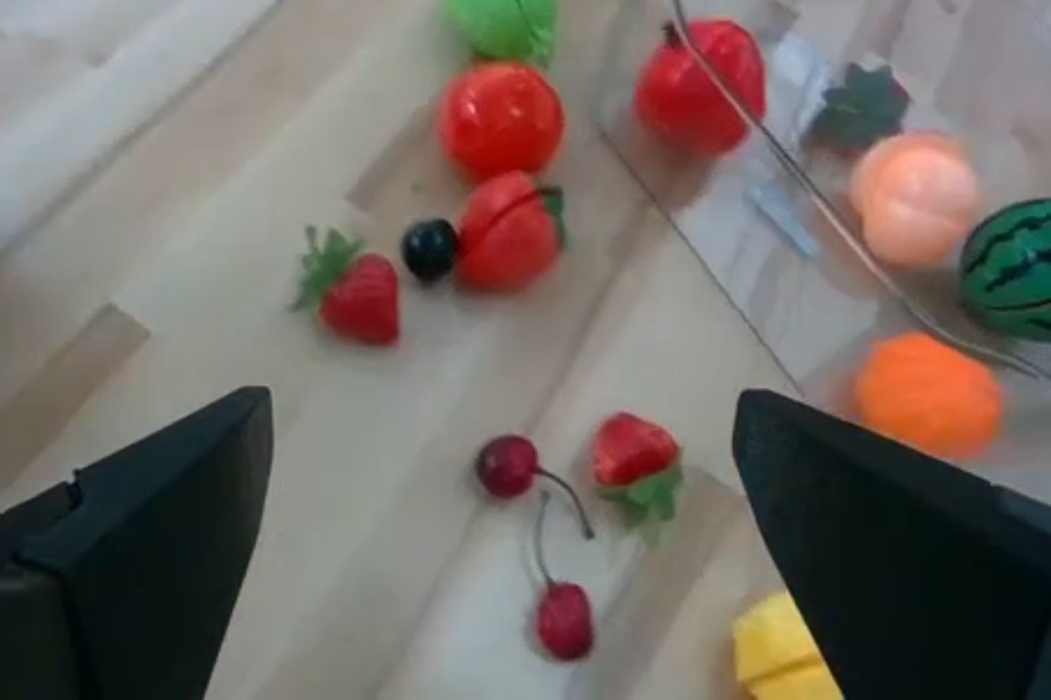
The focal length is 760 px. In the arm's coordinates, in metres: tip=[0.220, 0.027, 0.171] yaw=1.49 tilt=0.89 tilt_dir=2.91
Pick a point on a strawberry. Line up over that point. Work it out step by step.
Strawberry: pixel (347, 282)
Going straight down, the gripper lands at: (375, 596)
Offset right in the image ≈ -0.019 m
Offset up in the image ≈ 0.108 m
Image right, in the arm's axes = (cos(yaw), sin(yaw)) = (cos(1.49), sin(1.49)) = (0.081, 0.997)
Image up, in the arm's axes = (-sin(yaw), cos(yaw)) = (-0.997, 0.081)
Move = offset right × image right + offset up × image up = -0.019 × (0.081, 0.997) + 0.108 × (-0.997, 0.081) = (-0.109, -0.010) m
New position = tip + move = (0.220, 0.027) + (-0.109, -0.010) = (0.111, 0.017) m
Length of the move = √((-0.109)² + (-0.010)²) = 0.109 m
Lined up before moving (within 0.02 m)? 0.109 ≥ 0.02, so no
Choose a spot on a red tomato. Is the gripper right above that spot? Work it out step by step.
Red tomato: pixel (503, 122)
Going straight down, the gripper lands at: (375, 596)
Offset right in the image ≈ 0.040 m
Offset up in the image ≈ 0.180 m
Image right, in the arm's axes = (cos(yaw), sin(yaw)) = (cos(1.49), sin(1.49)) = (0.081, 0.997)
Image up, in the arm's axes = (-sin(yaw), cos(yaw)) = (-0.997, 0.081)
Move = offset right × image right + offset up × image up = 0.040 × (0.081, 0.997) + 0.180 × (-0.997, 0.081) = (-0.176, 0.054) m
New position = tip + move = (0.220, 0.027) + (-0.176, 0.054) = (0.044, 0.081) m
Length of the move = √((-0.176)² + 0.054²) = 0.184 m
Lined up (within 0.02 m)? 0.184 ≥ 0.02, so no
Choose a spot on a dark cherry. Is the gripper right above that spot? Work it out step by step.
Dark cherry: pixel (429, 243)
Going straight down, the gripper lands at: (375, 596)
Offset right in the image ≈ 0.013 m
Offset up in the image ≈ 0.130 m
Image right, in the arm's axes = (cos(yaw), sin(yaw)) = (cos(1.49), sin(1.49)) = (0.081, 0.997)
Image up, in the arm's axes = (-sin(yaw), cos(yaw)) = (-0.997, 0.081)
Move = offset right × image right + offset up × image up = 0.013 × (0.081, 0.997) + 0.130 × (-0.997, 0.081) = (-0.129, 0.023) m
New position = tip + move = (0.220, 0.027) + (-0.129, 0.023) = (0.091, 0.050) m
Length of the move = √((-0.129)² + 0.023²) = 0.131 m
Lined up (within 0.02 m)? 0.131 ≥ 0.02, so no
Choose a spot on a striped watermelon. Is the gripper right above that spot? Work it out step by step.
Striped watermelon: pixel (1049, 259)
Going straight down, the gripper lands at: (375, 596)
Offset right in the image ≈ 0.263 m
Offset up in the image ≈ 0.127 m
Image right, in the arm's axes = (cos(yaw), sin(yaw)) = (cos(1.49), sin(1.49)) = (0.081, 0.997)
Image up, in the arm's axes = (-sin(yaw), cos(yaw)) = (-0.997, 0.081)
Move = offset right × image right + offset up × image up = 0.263 × (0.081, 0.997) + 0.127 × (-0.997, 0.081) = (-0.105, 0.272) m
New position = tip + move = (0.220, 0.027) + (-0.105, 0.272) = (0.115, 0.299) m
Length of the move = √((-0.105)² + 0.272²) = 0.292 m
Lined up (within 0.02 m)? 0.292 ≥ 0.02, so no
